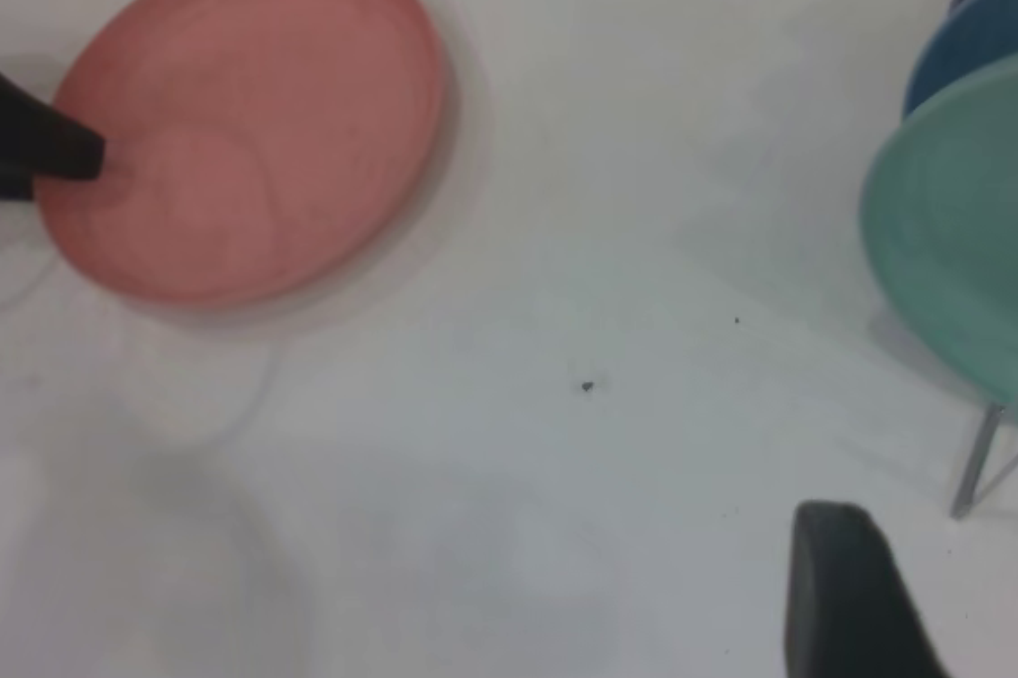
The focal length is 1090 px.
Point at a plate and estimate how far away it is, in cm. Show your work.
Position in the image: (262, 94)
Endpoints: (48, 225), (435, 31)
Size in pixels = √((435 − 48)² + (225 − 31)²) = 433 px
Physical size ≈ 19.7 cm
Distance from the camera = focal length × physical size / size in pixels = 1090 × 19.7 / 433 = 49.6 cm
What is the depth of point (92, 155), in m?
0.51
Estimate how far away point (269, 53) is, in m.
0.53
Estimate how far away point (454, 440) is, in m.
0.44
